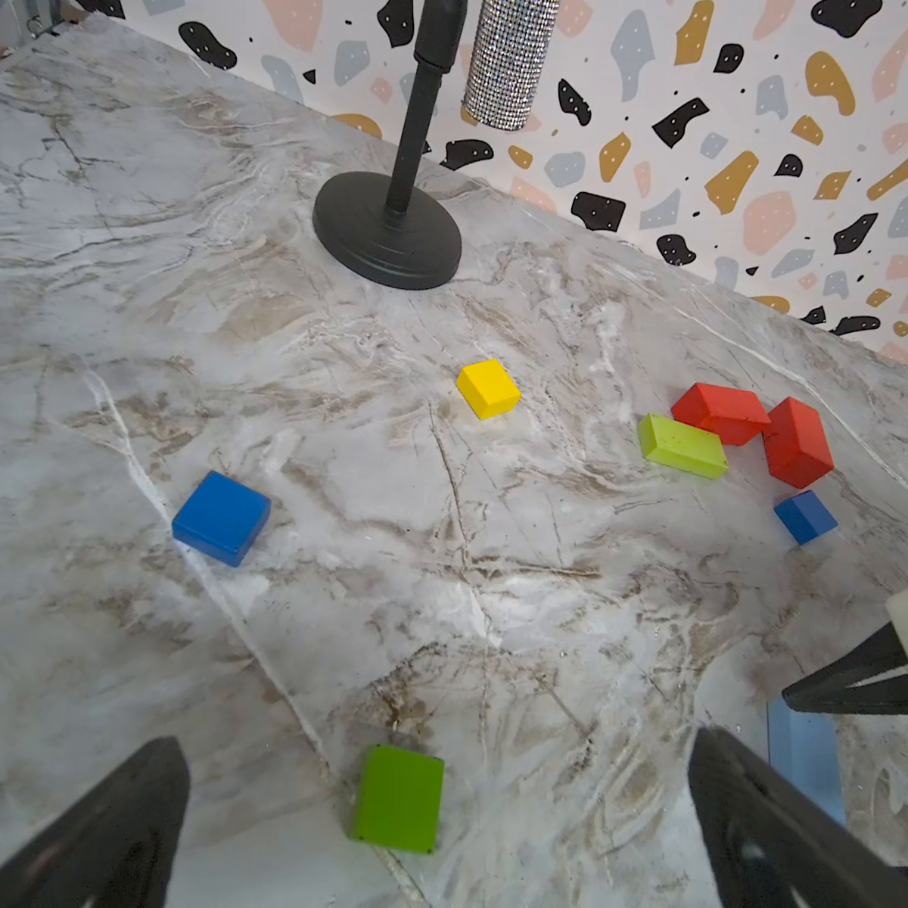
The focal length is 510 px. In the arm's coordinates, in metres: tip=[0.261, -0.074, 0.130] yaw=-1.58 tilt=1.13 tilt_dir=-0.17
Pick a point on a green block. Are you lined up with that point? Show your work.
Green block: pixel (398, 818)
Spot straight below the gripper: (325, 829)
Gap right in the image ≈ 0.024 m
Gap up in the image ≈ 0.002 m
Image right, in the arm's axes = (cos(yaw), sin(yaw)) = (cos(-1.58), sin(-1.58)) = (-0.009, -1.000)
Image up, in the arm's axes = (-sin(yaw), cos(yaw)) = (1.000, -0.009)
Move = gap right * image right + gap up * image up = 0.024 * (-0.009, -1.000) + 0.002 * (1.000, -0.009) = (0.002, -0.024) m
Goal = tip + move = (0.261, -0.074) + (0.002, -0.024) = (0.263, -0.098) m
Length of the move = sqrt(0.002^2 + (-0.024)^2) = 0.024 m
Lined up (within 0.02 m)? 0.024 >= 0.02, so no
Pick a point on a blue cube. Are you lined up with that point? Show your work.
Blue cube: pixel (221, 518)
Spot straight below the gripper: (325, 829)
Gap right in the image ≈ -0.061 m
Gap up in the image ≈ 0.103 m
Image right, in the arm's axes = (cos(yaw), sin(yaw)) = (cos(-1.58), sin(-1.58)) = (-0.009, -1.000)
Image up, in the arm's axes = (-sin(yaw), cos(yaw)) = (1.000, -0.009)
Move = gap right * image right + gap up * image up = -0.061 * (-0.009, -1.000) + 0.103 * (1.000, -0.009) = (0.104, 0.060) m
Goal = tip + move = (0.261, -0.074) + (0.104, 0.060) = (0.365, -0.014) m
Length of the move = sqrt(0.104^2 + 0.060^2) = 0.120 m
Lined up (within 0.02 m)? 0.120 >= 0.02, so no
